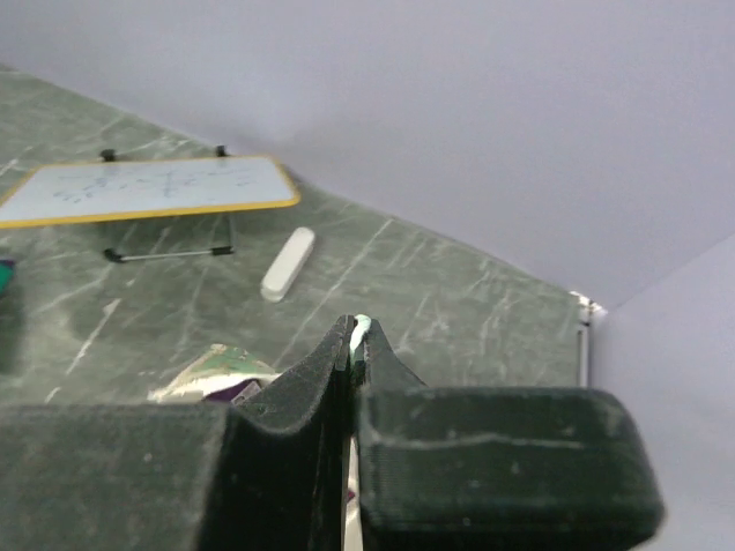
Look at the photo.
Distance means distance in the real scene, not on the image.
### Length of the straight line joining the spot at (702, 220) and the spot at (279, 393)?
0.621 m

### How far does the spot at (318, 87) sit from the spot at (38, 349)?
0.436 m

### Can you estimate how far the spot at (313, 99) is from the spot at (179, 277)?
0.282 m

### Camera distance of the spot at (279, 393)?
0.089 m

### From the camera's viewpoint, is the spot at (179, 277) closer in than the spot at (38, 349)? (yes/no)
no

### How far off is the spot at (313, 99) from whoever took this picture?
0.575 m

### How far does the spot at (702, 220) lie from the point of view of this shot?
0.535 m

